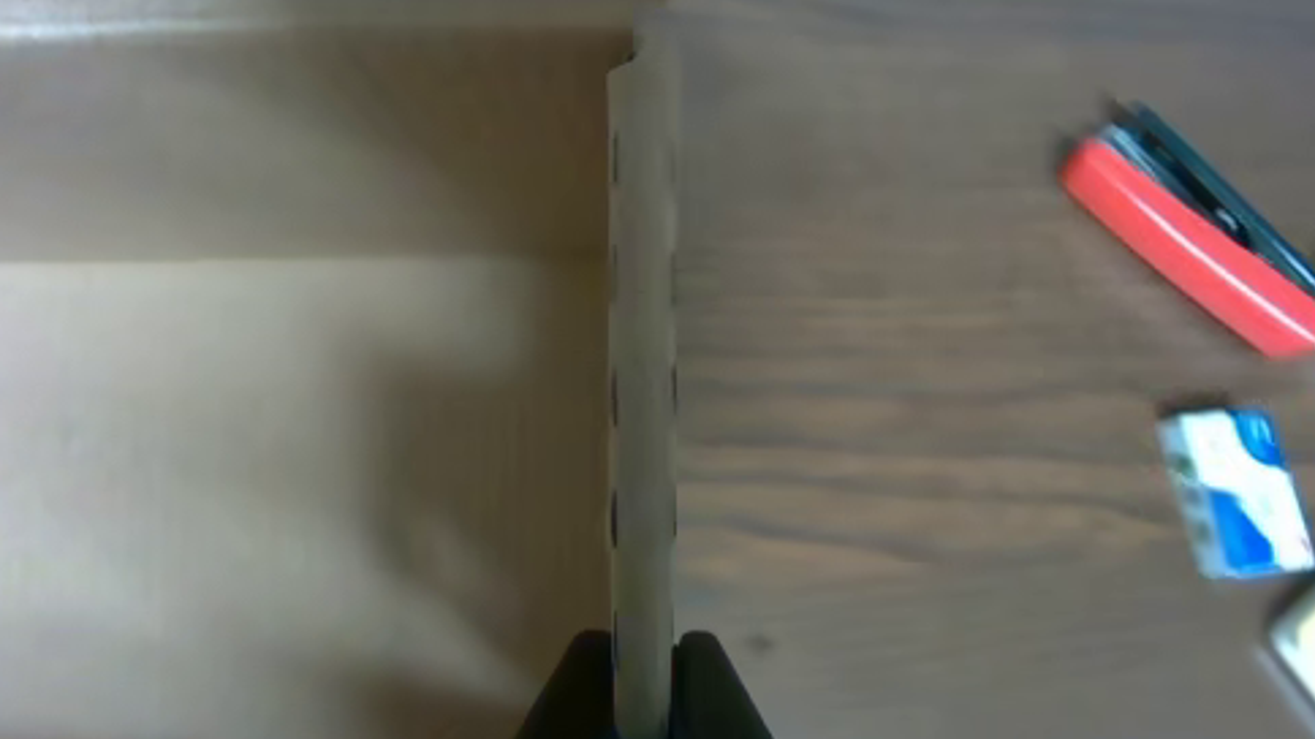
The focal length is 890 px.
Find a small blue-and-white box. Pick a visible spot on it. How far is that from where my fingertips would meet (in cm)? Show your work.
Where the fingertips would meet: pixel (629, 679), depth ≈ 9.5 cm
Small blue-and-white box: pixel (1221, 444), depth ≈ 28.9 cm
Forward = object depth − fingertip depth = 28.9 − 9.5 = 19.4 cm
Right of the fingertips ≈ 19.3 cm
Down from the fingertips ≈ -0.8 cm
Straight-line distance = √(forward² + right² + down²) = √(19.4² + 19.3² + (-0.8)²) = 27.4 cm
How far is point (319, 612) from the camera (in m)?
0.178
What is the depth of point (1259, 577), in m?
0.296
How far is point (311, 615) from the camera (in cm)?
17.8
